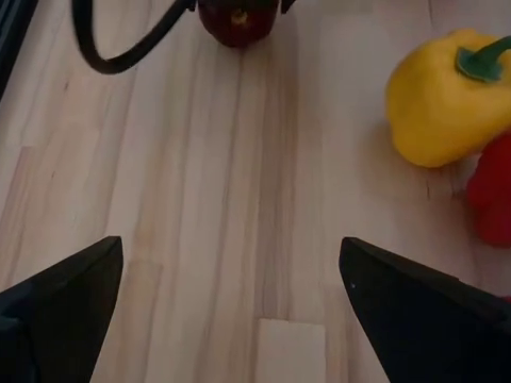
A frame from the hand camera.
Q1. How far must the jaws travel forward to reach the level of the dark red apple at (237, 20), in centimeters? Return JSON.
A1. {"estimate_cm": 20.4}

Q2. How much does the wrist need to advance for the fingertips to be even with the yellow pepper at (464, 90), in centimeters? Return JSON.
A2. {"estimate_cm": 9.8}

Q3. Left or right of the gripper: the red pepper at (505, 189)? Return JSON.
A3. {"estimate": "right"}

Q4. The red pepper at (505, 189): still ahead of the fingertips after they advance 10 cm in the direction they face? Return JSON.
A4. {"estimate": false}

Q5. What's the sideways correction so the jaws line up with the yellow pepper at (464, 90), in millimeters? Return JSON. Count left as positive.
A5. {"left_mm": -131}

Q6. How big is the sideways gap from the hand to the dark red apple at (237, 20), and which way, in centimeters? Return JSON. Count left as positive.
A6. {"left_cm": -1.4}

